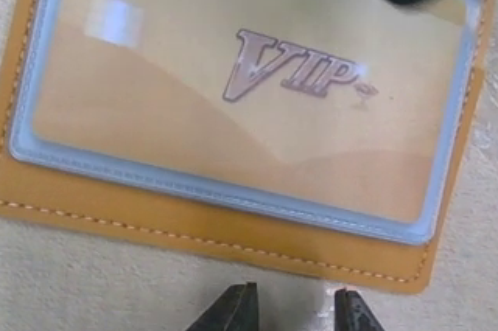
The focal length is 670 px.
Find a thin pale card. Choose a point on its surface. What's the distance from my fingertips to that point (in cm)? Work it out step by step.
Where the fingertips would meet: at (293, 302), depth ≈ 14.8 cm
Thin pale card: at (238, 70), depth ≈ 14.2 cm
Ahead = object depth − fingertip depth = 14.2 − 14.8 = -0.6 cm
Right of the fingertips ≈ -1.1 cm
Down from the fingertips ≈ -5.0 cm
Distance = √(ahead² + right² + down²) = √((-0.6)² + (-1.1)² + (-5.0)²) = 5.2 cm
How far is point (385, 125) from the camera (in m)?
0.152
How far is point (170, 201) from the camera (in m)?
0.144
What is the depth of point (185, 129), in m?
0.140
